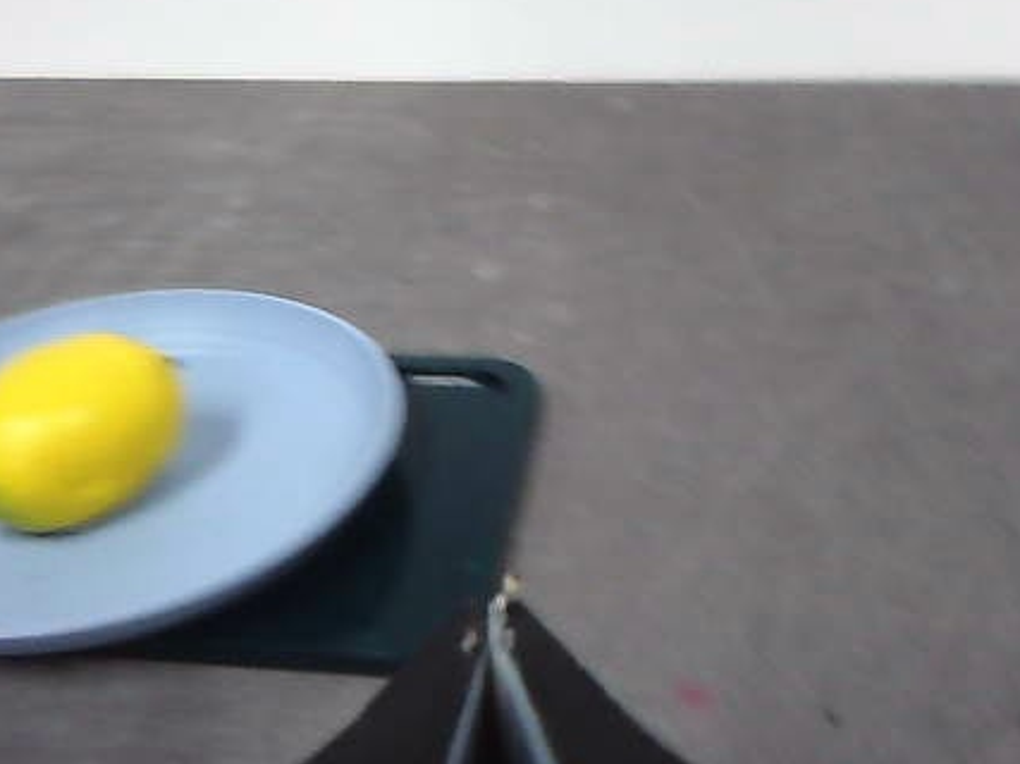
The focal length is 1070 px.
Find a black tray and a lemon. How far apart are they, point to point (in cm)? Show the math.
Black tray: at (419, 555), depth: about 34.7 cm
Lemon: at (70, 428), depth: about 33.1 cm
Offset across the image: about 11.3 cm
Depth offset = 34.7 - 33.1 = 1.6 cm
Distance = sqrt(offset across the image^2 + depth offset^2) = sqrt(11.3^2 + 1.6^2) = 11.4 cm
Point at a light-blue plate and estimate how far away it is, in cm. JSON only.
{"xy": [292, 392], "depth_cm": 40.8}
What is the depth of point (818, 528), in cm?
35.4
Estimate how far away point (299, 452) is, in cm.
38.3
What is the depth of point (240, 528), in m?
0.35
